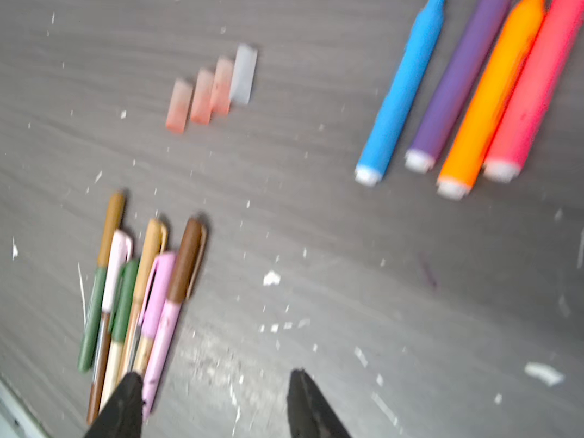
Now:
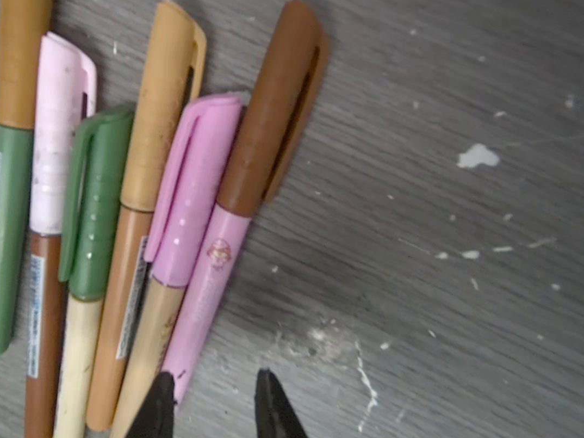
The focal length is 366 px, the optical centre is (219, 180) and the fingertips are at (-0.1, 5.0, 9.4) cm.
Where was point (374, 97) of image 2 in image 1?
[229, 252]
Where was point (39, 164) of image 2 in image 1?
[108, 281]
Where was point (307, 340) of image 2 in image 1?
[207, 374]
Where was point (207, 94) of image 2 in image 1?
[165, 252]
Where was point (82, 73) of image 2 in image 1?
[126, 244]
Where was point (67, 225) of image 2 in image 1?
[113, 307]
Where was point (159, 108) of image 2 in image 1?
[148, 258]
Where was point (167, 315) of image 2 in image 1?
[146, 351]
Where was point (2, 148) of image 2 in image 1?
[97, 275]
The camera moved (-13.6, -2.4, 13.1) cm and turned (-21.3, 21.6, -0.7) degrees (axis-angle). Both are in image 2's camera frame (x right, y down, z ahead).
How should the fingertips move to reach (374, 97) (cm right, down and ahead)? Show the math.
Same point in image 1: (229, 252)
Lens distortion: small
With the camera's turn undone = (229, 252) rotated by (21.3, -21.6, 0.7) degrees = (84, 112)
Parallax in x = 84 - 374 = -290 px
Pixels from centre = 84 - 219 = -135 px
Depth = (focal length × move right - pixels from centre × move ahead) / parallax = (366 × (-13.6) - (-135) × 13.1) / (-290) = (-4977.6 - (-1768.5)) / (-290) = -3209.1 / (-290) = 11.1 cm
Right of the camera = (x - centre x) × depth / focal length = (374 - 219) × 11.1 / 366 = 4.7 cm
Down from the camera = (y - centre y) × depth / focal length = (97 - 180) × 11.1 / 366 = -2.5 cm
From the fingertips = (right, down, depth) - fingertips = (4.7, -2.5, 11.1) - (-0.1, 5.0, 9.4) = (4.8, -7.5, 1.7) cm
Between the fingers? no
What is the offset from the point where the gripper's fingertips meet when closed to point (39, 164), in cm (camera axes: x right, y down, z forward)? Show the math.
Same point in image 1: (108, 281)
Lens distortion: small
With the camera's turn undone = (108, 281) rotated by (21.3, -21.6, 0.7) degrees = (-66, 145)
Parallax in x = -66 - 39 = -105 px
Pixels from centre = -66 - 219 = -285 px
Depth = (focal length × move right - pixels from centre × move ahead) / parallax = (366 × (-13.6) - (-285) × 13.1) / (-105) = (-4977.6 - (-3733.5)) / (-105) = -1244.1 / (-105) = 11.8 cm
Right of the camera = (x - centre x) × depth / focal length = (39 - 219) × 11.8 / 366 = -5.8 cm
Down from the camera = (y - centre y) × depth / focal length = (164 - 180) × 11.8 / 366 = -0.5 cm
From the fingertips = (right, down, depth) - fingertips = (-5.8, -0.5, 11.8) - (-0.1, 5.0, 9.4) = (-5.7, -5.5, 2.4) cm
Between the fingers? no
